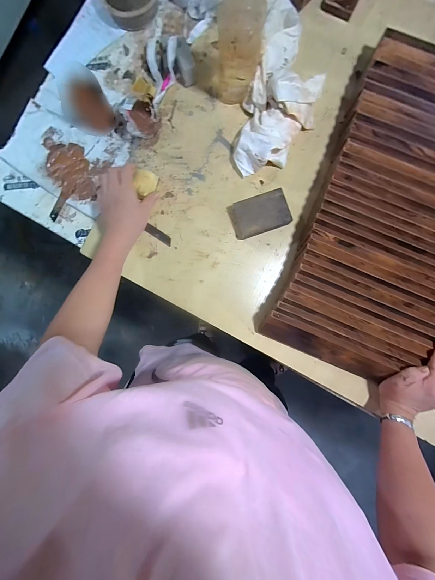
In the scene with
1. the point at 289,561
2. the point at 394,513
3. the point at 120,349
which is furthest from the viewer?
the point at 120,349

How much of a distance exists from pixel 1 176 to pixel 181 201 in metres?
0.397

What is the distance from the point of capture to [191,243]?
48.6 centimetres

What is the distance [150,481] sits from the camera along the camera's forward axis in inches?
6.37

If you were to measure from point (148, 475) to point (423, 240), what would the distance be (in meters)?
0.549

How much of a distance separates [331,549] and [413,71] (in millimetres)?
699

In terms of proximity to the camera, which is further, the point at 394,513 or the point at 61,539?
the point at 394,513

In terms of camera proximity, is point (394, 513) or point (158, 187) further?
point (158, 187)

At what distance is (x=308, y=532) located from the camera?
19.0 centimetres

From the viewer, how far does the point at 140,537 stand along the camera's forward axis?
0.134 metres

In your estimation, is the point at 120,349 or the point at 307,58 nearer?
the point at 307,58

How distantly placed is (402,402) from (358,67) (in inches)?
26.01

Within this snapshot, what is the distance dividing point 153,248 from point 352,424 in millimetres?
1560

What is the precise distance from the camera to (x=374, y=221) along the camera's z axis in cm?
44.5

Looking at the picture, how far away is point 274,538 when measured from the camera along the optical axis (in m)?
0.176

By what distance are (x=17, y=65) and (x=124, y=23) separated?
4.705 feet

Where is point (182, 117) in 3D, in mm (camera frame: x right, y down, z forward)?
(-75, -358, 498)

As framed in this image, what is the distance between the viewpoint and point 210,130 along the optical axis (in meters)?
0.497

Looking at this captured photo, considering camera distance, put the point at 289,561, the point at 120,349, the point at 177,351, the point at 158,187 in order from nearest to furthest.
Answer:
1. the point at 289,561
2. the point at 158,187
3. the point at 177,351
4. the point at 120,349

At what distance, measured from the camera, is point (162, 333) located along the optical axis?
4.482 ft

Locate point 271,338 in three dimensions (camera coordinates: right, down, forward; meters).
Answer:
(0.104, 0.099, 0.483)

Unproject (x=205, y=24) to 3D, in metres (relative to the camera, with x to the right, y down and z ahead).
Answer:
(-0.029, -0.545, 0.498)

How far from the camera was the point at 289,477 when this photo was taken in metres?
0.224
